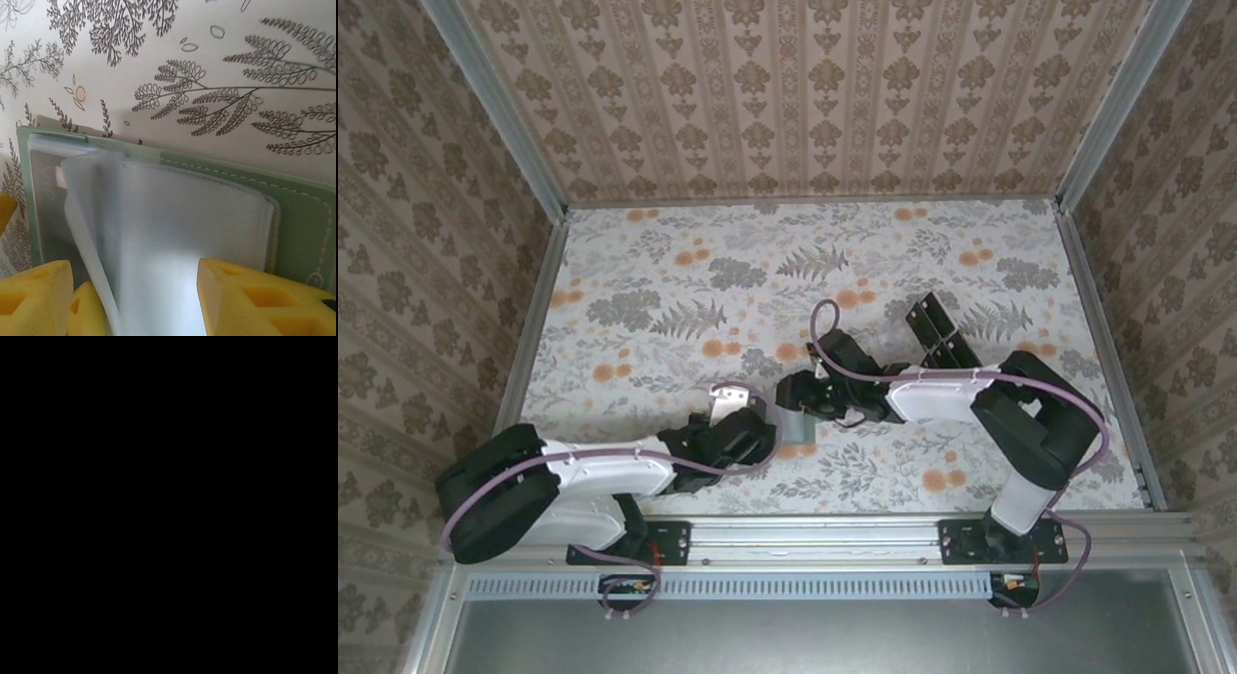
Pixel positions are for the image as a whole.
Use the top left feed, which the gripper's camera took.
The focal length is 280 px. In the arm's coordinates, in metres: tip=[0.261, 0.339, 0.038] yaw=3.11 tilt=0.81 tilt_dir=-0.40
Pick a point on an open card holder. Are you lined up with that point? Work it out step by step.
Open card holder: pixel (305, 210)
Going straight down, the gripper lands at: (168, 252)
Offset right in the picture ≈ 0.043 m
Offset up in the picture ≈ 0.025 m
Picture right, in the arm's axes = (cos(yaw), sin(yaw)) = (cos(3.11), sin(3.11)) = (-1.000, 0.032)
Picture up, in the arm's axes = (-sin(yaw), cos(yaw)) = (-0.032, -1.000)
Move = offset right · picture right + offset up · picture up = 0.043 · (-1.000, 0.032) + 0.025 · (-0.032, -1.000) = (-0.044, -0.024) m
Target = tip + move = (0.261, 0.339) + (-0.044, -0.024) = (0.217, 0.315) m
Distance to move = √((-0.044)² + (-0.024)²) = 0.050 m
Lined up (within 0.02 m)? 0.050 ≥ 0.02, so no
